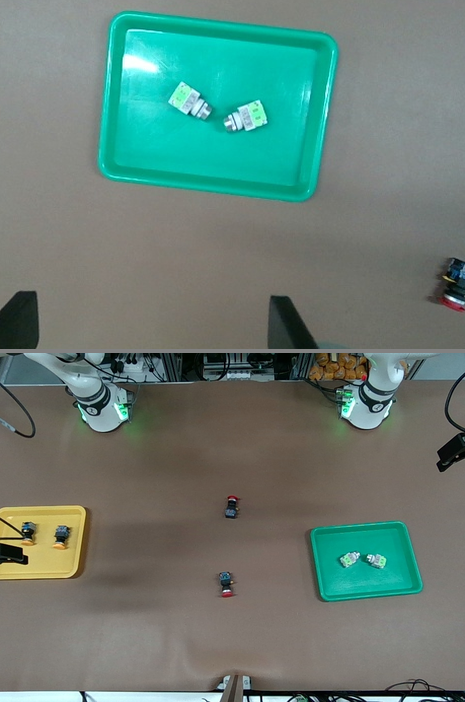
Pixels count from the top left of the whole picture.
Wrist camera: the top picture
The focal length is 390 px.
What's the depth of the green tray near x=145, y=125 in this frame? 0.620 metres.
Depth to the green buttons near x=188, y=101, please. 0.585 metres.
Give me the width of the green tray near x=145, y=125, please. 0.340 metres.
